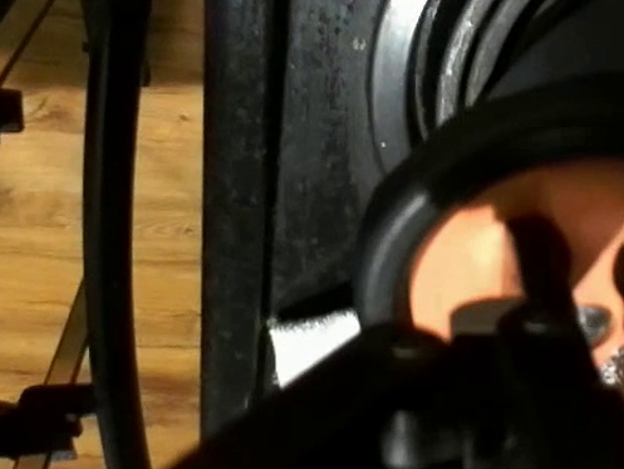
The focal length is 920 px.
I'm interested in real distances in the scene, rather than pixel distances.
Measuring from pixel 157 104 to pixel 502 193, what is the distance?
1262mm

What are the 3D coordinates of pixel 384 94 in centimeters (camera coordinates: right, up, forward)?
(2.7, 5.0, 32.9)

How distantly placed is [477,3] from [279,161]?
0.097 meters

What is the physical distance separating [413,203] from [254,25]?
0.549 feet

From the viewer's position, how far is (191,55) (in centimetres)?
132.7

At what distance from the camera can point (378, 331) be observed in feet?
0.403

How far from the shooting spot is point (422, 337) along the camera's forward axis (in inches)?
4.77

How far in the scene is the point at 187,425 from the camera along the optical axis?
72.85 inches

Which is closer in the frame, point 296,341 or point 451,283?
point 451,283

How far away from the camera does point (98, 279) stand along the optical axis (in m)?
0.480

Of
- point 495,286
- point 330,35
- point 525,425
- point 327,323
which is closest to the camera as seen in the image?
point 525,425

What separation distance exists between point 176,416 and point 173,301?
0.307 metres

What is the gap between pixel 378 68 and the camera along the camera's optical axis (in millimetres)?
323

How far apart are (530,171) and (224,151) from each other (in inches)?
7.76

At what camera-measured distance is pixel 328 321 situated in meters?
0.379

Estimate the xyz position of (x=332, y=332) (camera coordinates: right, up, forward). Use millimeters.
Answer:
(9, -39, 376)

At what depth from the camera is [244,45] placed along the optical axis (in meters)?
0.312

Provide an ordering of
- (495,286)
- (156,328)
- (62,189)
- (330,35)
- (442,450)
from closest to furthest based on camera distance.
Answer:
(442,450) → (495,286) → (330,35) → (62,189) → (156,328)

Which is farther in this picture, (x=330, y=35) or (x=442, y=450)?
(x=330, y=35)

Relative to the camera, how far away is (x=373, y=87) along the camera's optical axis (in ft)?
1.076

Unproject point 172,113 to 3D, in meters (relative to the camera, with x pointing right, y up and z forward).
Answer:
(-0.203, 0.180, 1.390)

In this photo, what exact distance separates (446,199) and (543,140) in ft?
0.063

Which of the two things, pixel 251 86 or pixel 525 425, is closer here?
pixel 525 425
